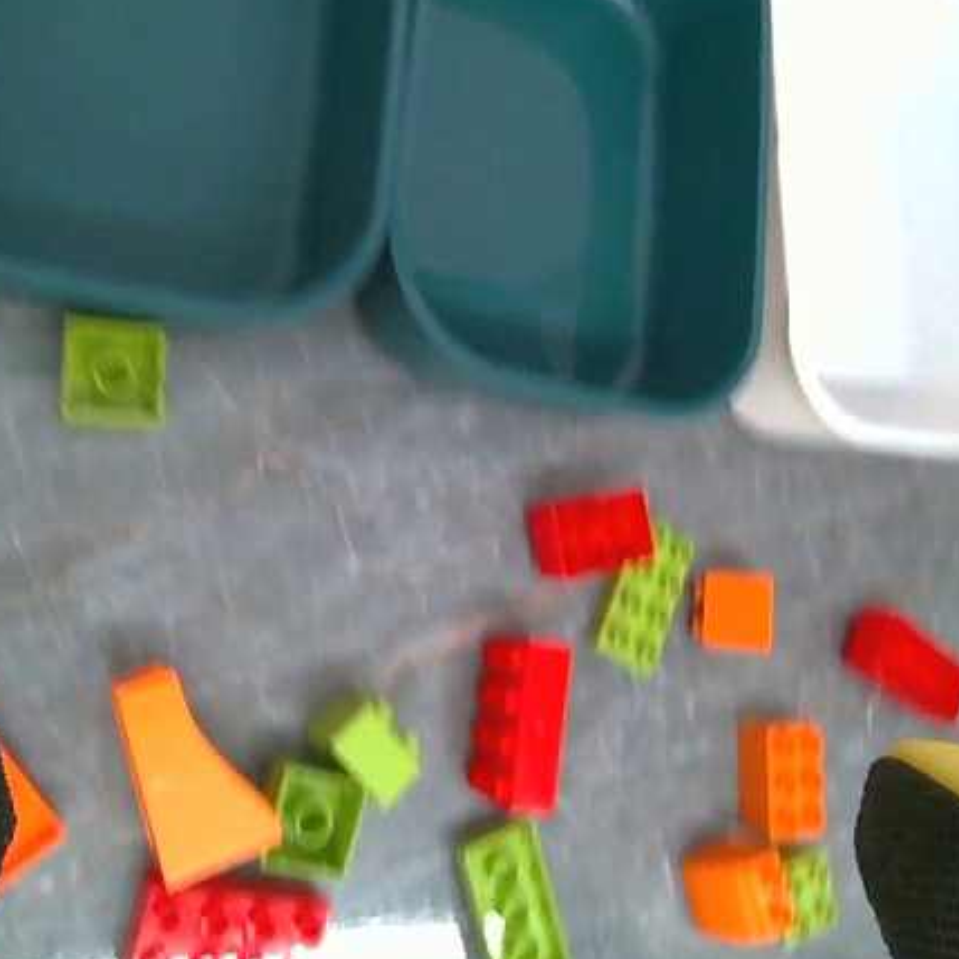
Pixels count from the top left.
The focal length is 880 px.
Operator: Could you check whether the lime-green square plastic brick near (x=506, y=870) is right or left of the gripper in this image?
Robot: right
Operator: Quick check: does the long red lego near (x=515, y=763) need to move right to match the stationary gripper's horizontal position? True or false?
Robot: false
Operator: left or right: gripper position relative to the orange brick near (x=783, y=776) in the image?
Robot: left
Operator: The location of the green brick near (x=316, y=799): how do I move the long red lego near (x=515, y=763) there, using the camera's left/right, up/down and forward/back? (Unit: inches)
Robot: left by 2.8 inches / down by 0.2 inches / back by 0.9 inches
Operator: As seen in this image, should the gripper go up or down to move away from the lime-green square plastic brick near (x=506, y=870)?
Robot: up
